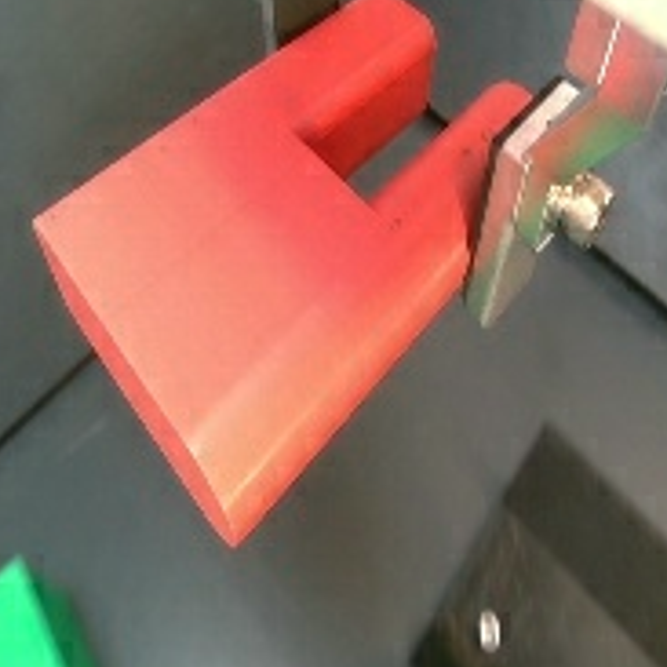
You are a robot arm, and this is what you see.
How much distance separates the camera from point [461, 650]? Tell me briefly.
From the lens, point [461, 650] is about 10.7 inches away.

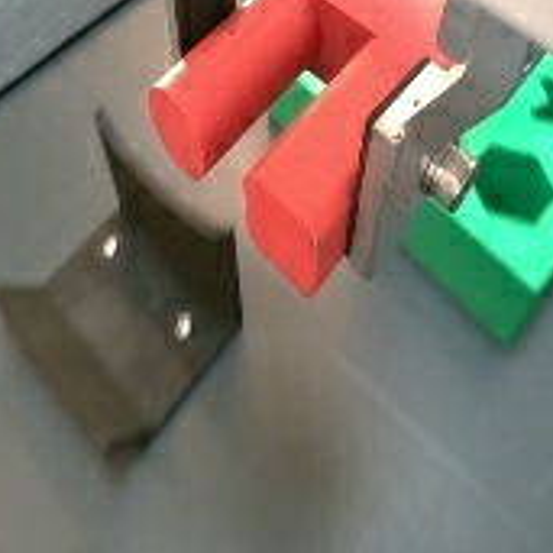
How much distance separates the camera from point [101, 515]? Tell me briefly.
From the lens, point [101, 515] is about 11.1 inches away.

